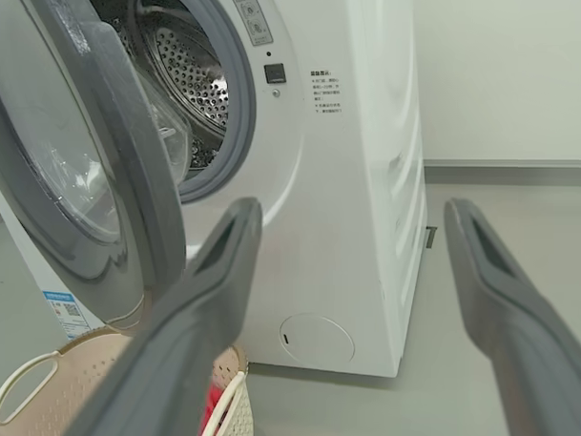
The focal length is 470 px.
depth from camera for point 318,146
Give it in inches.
19.7 in or so.
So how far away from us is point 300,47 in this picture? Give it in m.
0.449 m from the camera.
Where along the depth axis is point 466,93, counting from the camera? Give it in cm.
Around 103.3 cm.
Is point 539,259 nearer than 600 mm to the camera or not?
no
